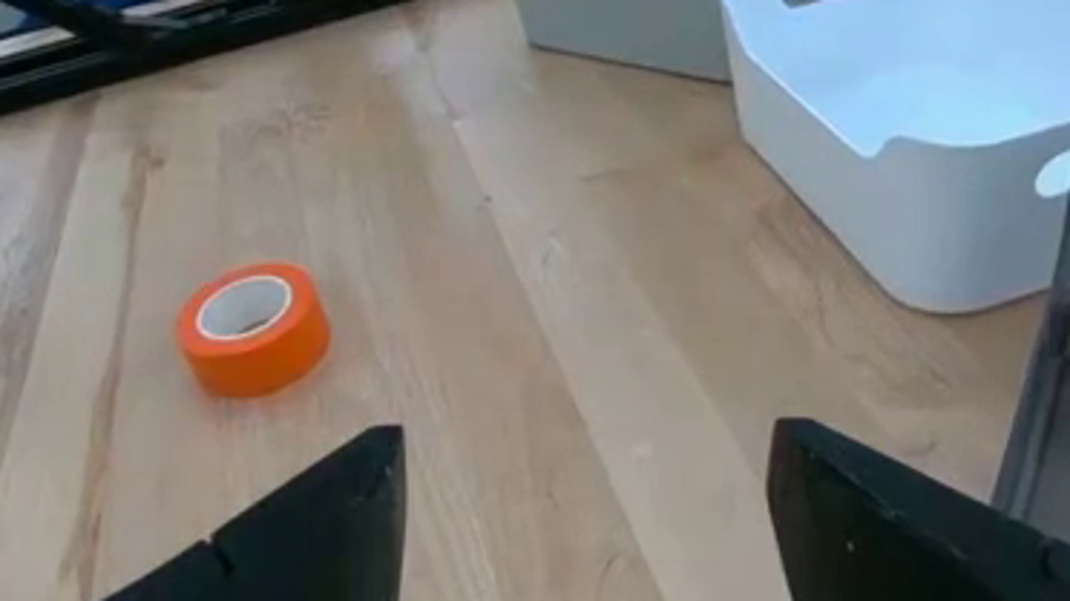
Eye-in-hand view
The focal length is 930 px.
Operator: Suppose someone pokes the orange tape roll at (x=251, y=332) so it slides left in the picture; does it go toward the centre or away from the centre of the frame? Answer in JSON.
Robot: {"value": "away from the centre"}
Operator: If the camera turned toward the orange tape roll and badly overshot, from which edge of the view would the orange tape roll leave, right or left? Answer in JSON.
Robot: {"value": "right"}
